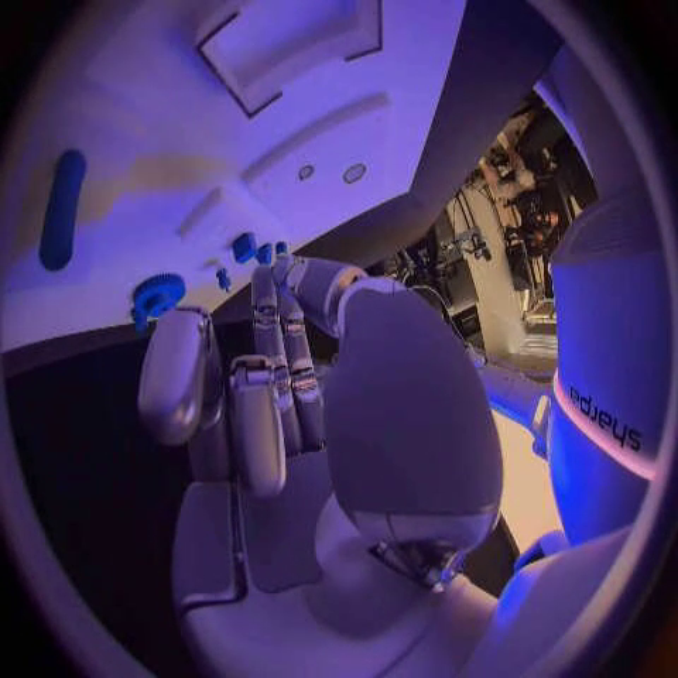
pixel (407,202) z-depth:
28 centimetres
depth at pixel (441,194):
29 centimetres
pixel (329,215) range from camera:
22 centimetres
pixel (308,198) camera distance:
17 centimetres
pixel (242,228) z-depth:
16 centimetres
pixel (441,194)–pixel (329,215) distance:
24 centimetres
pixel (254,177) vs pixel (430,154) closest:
Pixel (254,177)
